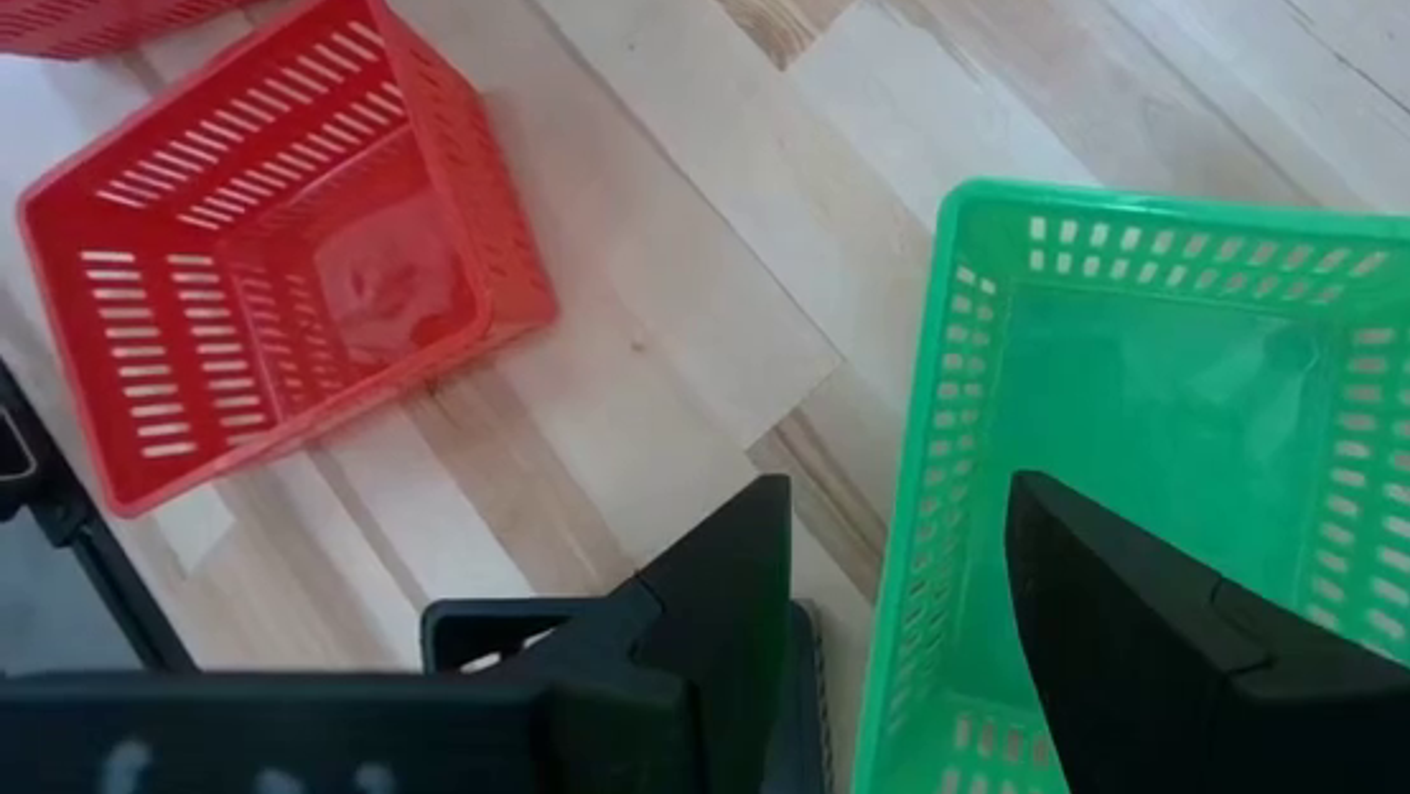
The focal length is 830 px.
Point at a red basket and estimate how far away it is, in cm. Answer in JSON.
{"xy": [281, 235], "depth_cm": 30.7}
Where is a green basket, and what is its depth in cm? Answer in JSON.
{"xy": [1225, 360], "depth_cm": 22.0}
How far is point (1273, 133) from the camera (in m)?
0.218
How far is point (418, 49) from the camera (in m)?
0.248
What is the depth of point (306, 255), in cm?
30.4
